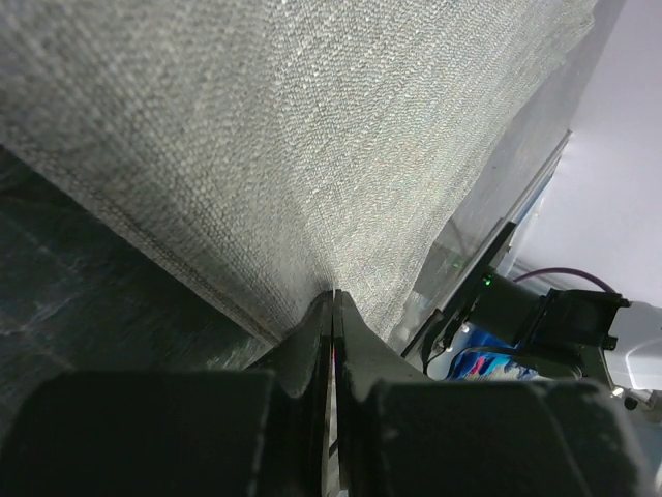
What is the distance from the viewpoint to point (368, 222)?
0.154 metres

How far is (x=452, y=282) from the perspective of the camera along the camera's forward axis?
367 millimetres

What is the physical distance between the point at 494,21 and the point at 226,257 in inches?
5.71

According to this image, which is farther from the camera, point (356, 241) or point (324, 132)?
point (356, 241)

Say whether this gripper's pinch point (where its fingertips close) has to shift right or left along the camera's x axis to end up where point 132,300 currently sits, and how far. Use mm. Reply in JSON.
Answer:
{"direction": "left", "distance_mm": 39}

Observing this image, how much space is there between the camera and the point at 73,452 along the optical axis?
30 millimetres

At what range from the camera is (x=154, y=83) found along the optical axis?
6.4 centimetres

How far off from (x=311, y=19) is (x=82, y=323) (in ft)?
0.247

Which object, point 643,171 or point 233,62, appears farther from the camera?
point 643,171

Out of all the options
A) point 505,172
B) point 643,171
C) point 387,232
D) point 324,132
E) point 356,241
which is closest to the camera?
point 324,132

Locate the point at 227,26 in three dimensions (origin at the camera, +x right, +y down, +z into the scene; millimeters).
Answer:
(-19, -39, 69)

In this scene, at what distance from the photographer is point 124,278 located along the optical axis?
3.01 inches

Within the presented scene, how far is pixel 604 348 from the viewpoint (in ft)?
1.130

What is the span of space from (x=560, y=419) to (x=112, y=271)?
0.239 ft

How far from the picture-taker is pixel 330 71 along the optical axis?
0.098 m

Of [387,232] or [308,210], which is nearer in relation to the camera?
[308,210]

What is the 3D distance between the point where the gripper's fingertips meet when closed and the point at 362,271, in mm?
27

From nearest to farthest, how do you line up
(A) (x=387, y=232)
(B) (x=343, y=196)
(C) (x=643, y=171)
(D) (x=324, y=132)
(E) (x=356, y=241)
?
(D) (x=324, y=132) → (B) (x=343, y=196) → (E) (x=356, y=241) → (A) (x=387, y=232) → (C) (x=643, y=171)

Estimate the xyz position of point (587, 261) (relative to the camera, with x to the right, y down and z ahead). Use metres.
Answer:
(0.427, 0.019, 0.685)

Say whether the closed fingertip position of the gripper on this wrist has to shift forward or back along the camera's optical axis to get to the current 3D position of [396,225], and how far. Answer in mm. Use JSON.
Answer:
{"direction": "forward", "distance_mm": 30}

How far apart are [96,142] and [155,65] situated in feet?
0.049

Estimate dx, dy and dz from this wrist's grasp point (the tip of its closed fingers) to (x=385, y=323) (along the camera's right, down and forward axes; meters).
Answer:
(0.030, 0.024, 0.088)

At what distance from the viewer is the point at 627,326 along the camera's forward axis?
1.136 ft

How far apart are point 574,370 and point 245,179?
0.378 meters

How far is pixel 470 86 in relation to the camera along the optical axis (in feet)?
0.569

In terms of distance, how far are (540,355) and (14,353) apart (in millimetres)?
405

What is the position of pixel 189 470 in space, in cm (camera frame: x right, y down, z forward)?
(-1.1, 1.6, 3.0)
